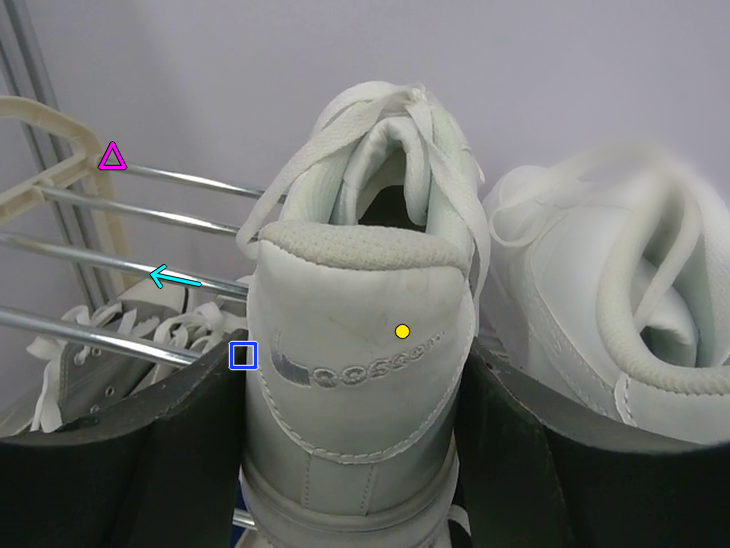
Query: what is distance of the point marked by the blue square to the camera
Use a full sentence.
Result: Seen from the camera, the point marked by the blue square lies at a depth of 0.118m.
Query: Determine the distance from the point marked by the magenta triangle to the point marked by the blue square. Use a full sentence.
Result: A string stretched from the point marked by the magenta triangle to the point marked by the blue square would measure 0.501m.
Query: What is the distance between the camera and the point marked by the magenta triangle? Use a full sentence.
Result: The camera is separated from the point marked by the magenta triangle by 0.514m.
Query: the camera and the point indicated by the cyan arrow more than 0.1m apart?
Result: Yes.
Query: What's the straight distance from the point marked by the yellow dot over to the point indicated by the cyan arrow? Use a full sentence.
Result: The distance separating the point marked by the yellow dot and the point indicated by the cyan arrow is roughly 0.232m.
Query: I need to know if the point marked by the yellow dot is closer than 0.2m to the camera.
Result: Yes.
